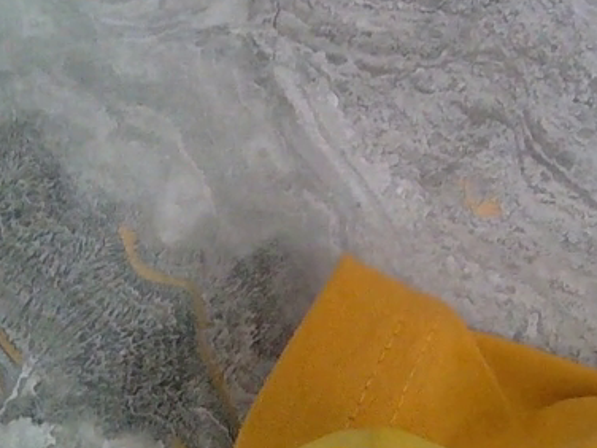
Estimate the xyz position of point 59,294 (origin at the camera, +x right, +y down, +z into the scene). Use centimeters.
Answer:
(-4.9, 1.5, 13.2)

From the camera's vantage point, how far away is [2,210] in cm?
13.2

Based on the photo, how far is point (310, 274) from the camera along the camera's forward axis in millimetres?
136

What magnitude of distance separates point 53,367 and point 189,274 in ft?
0.109

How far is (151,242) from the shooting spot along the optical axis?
0.134 meters

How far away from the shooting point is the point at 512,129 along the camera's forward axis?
139mm

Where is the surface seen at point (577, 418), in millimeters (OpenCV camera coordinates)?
(58, 41, 125)

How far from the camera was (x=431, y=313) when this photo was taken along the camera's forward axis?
123 millimetres

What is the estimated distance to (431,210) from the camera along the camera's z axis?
0.453 feet

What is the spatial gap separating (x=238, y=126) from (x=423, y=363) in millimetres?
62

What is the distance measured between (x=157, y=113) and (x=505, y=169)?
78 mm

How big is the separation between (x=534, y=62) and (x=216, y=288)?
88 mm

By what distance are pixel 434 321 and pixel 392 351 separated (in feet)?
0.036

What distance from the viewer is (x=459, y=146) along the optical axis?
139mm

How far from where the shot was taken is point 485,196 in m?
0.139

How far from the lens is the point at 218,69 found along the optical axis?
0.135m

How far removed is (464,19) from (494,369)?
0.079 metres

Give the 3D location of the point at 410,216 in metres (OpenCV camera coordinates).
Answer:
(0.025, -0.002, 0.138)
